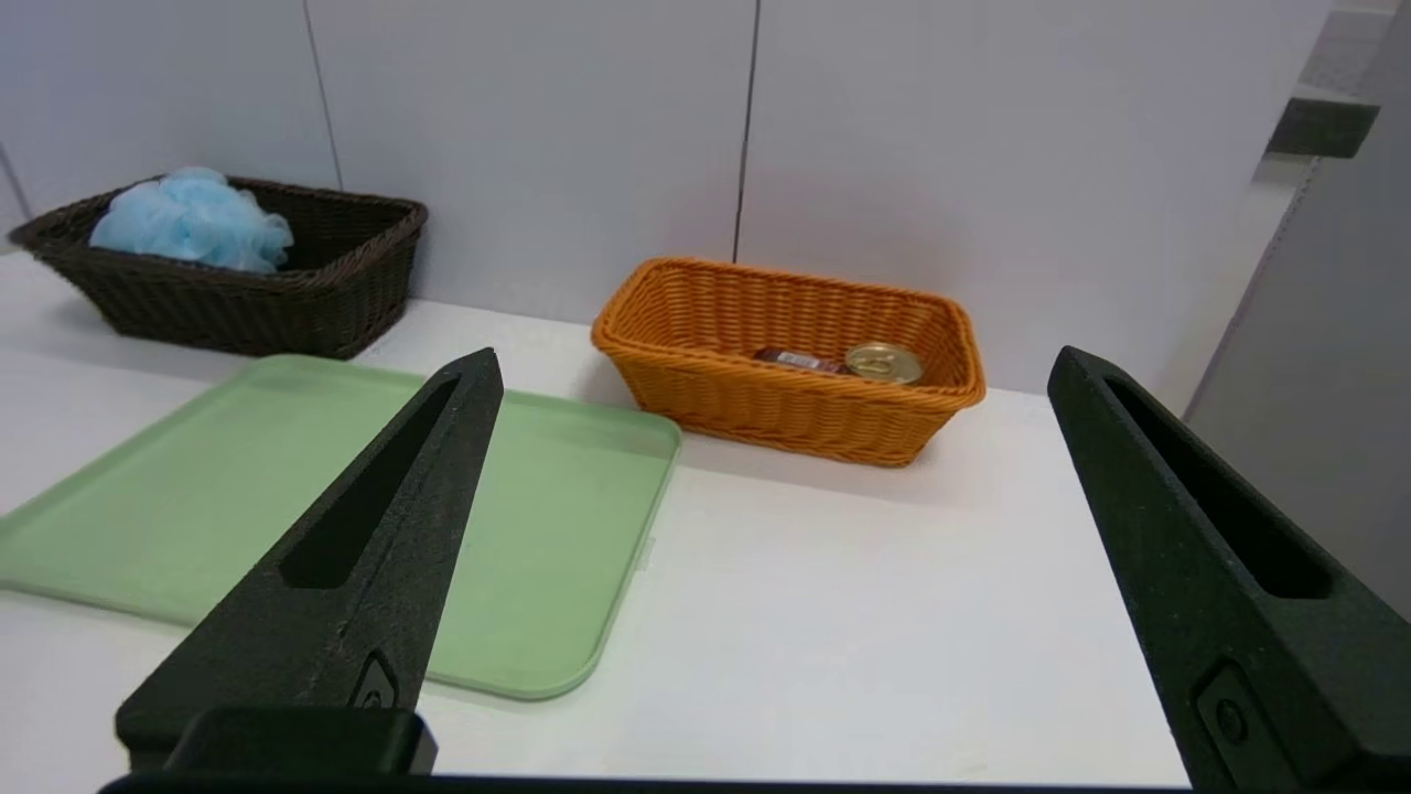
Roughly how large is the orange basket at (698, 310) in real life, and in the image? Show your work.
Real size ~ 28.5 cm
Opposite edges: (592, 333), (984, 391)
Size in pixels = sqrt((984 - 592)**2 + (391 - 333)**2) = 396 px
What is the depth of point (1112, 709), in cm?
38.8
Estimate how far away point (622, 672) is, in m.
0.388
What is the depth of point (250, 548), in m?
0.441
